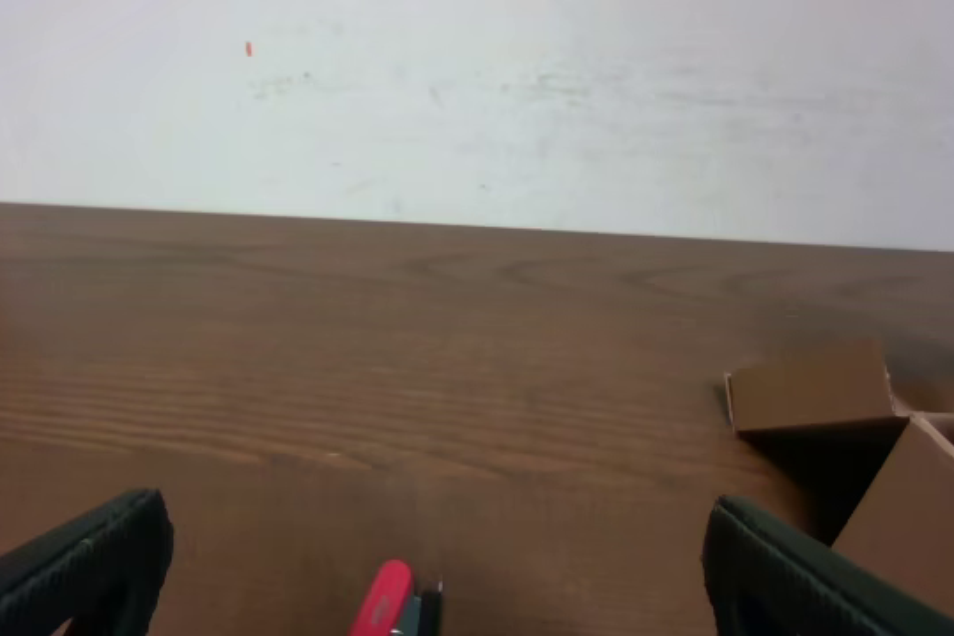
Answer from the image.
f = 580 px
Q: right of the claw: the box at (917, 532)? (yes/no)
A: yes
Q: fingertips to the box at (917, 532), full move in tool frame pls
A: right 0.181 m, down 0.092 m and forward 0.085 m
